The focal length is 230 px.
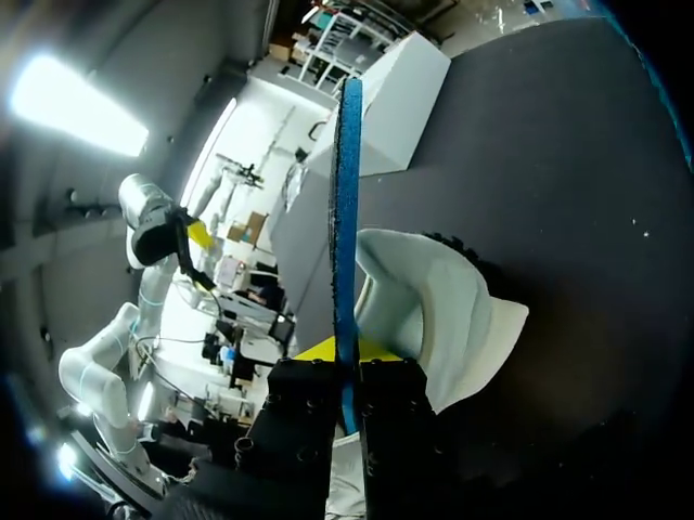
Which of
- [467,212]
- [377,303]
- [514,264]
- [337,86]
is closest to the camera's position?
[377,303]

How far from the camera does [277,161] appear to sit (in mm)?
3897

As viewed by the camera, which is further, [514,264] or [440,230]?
[440,230]

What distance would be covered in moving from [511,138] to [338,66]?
14.131ft

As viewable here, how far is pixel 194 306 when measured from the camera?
1535mm

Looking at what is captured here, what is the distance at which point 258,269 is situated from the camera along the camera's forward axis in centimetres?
442.3

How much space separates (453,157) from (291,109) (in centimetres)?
432.3

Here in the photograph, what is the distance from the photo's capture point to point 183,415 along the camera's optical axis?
345.6cm

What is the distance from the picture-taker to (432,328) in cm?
10.1

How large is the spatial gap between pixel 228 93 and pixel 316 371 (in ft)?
17.799

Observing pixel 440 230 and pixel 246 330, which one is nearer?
pixel 440 230

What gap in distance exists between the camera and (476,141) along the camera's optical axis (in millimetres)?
213

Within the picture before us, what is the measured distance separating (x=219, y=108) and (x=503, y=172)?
520.9cm

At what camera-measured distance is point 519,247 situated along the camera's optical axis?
0.142 m

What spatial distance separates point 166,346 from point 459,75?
5711 millimetres

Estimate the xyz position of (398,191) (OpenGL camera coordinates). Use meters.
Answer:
(0.074, 0.096, -0.330)

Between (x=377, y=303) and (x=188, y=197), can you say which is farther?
(x=188, y=197)

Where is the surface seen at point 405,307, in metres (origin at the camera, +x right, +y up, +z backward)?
(0.028, -0.026, -0.110)

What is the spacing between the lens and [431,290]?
0.331 ft

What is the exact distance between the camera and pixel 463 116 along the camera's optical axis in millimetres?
242

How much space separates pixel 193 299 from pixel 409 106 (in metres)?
1.927

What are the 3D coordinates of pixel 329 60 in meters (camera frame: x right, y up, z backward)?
(-0.340, 3.332, -2.854)

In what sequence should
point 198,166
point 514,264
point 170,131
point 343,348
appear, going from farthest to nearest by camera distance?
point 198,166 > point 170,131 > point 514,264 > point 343,348
